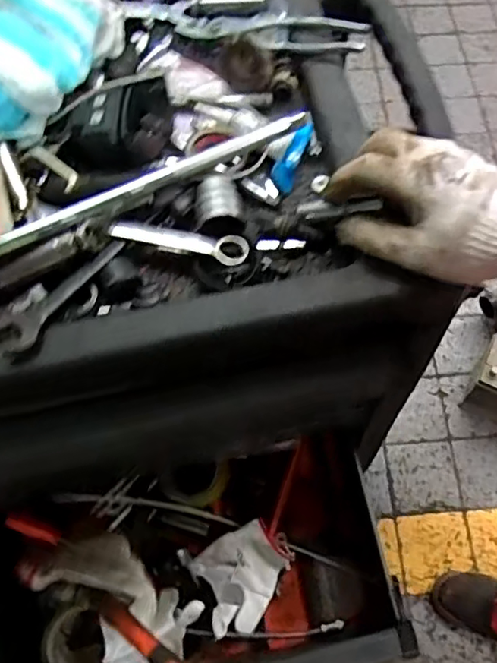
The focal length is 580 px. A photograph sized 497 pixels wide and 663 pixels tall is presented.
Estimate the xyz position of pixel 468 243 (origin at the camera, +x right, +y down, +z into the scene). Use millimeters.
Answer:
(159, -63, 401)

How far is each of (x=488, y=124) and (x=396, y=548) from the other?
125.8 cm

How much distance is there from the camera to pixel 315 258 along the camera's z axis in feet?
1.578

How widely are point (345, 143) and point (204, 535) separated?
0.652 metres

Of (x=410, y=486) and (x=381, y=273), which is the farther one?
(x=410, y=486)

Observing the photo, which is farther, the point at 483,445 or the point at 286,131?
the point at 483,445

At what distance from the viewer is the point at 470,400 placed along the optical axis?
129.5 centimetres

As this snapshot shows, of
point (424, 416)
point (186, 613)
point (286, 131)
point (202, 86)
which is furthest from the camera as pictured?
point (424, 416)

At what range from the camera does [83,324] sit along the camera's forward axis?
1.508 feet

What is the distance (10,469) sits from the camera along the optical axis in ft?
1.631

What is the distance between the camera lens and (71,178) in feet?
1.578

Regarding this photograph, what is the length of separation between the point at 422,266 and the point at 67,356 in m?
0.271

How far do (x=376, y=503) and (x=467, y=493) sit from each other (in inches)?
8.17

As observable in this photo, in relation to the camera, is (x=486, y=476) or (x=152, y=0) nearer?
(x=152, y=0)

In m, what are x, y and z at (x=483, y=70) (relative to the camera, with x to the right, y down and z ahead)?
(0.779, -0.864, 1.785)

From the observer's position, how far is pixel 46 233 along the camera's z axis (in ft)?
1.549

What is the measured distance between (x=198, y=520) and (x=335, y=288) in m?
0.593

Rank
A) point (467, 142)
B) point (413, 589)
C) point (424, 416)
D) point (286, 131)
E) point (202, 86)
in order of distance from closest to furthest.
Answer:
point (286, 131), point (202, 86), point (413, 589), point (424, 416), point (467, 142)

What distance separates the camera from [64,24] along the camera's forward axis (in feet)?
1.680

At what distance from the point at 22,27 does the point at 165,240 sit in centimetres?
23.5

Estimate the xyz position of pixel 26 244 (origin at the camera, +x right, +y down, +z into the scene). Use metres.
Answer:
(-0.173, -0.070, 0.468)

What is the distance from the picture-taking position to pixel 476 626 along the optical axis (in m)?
1.181

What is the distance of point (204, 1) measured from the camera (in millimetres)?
585
